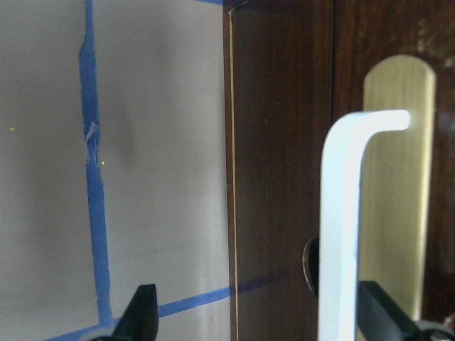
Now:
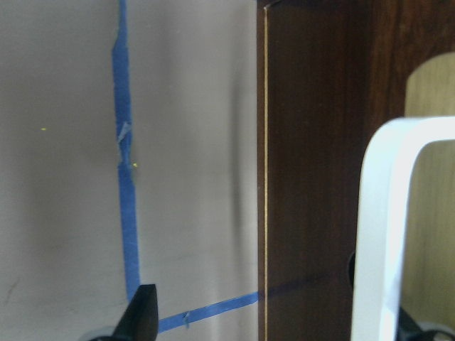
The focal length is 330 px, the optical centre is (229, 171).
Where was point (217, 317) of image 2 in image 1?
[189, 312]
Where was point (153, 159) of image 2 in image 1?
[121, 158]
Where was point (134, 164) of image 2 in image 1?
[102, 162]
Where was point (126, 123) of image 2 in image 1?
[93, 123]
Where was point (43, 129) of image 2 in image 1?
[11, 129]
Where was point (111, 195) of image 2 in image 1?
[80, 192]
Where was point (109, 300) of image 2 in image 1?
[79, 294]
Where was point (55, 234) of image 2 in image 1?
[23, 230]
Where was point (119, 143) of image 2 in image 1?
[86, 142]
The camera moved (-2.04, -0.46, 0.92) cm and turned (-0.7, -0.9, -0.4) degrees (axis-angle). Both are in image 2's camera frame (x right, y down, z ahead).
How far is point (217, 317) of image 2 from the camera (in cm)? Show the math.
Same point in image 1: (189, 312)
Lens distortion: small
Corrected for the turn = (189, 312) rotated by (0.7, 0.9, 0.4) degrees = (193, 307)
Disparity in x = 193 - 217 = -24 px
Pixels from centre = 193 - 229 = -36 px
Depth = (focal length · move right - pixels from centre · move ahead) / disparity = (330 · (-2.04) - (-36) · 0.92) / (-24) = (-673.2 - (-33.12)) / (-24) = -640.08 / (-24) = 26.7 cm
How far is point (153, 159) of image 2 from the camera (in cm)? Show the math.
Same point in image 1: (121, 158)
Lens distortion: small
Corrected for the turn = (121, 158) rotated by (0.7, 0.9, 0.4) degrees = (127, 153)
Disparity in x = 127 - 153 = -26 px
Pixels from centre = 127 - 229 = -102 px
Depth = (focal length · move right - pixels from centre · move ahead) / disparity = (330 · (-2.04) - (-102) · 0.92) / (-26) = (-673.2 - (-93.84)) / (-26) = -579.36 / (-26) = 22.3 cm
